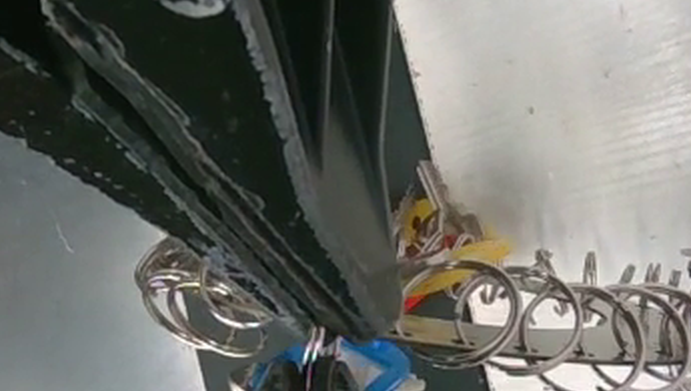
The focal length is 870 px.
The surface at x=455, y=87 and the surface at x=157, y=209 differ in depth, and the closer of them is the surface at x=157, y=209.
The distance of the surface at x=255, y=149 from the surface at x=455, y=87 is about 9.6 in.
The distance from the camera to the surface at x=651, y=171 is 12.2 in.
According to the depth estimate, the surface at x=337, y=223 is 4.8 in from the camera.
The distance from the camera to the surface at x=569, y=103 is 12.6 in.
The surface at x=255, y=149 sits 4.0 in from the camera.
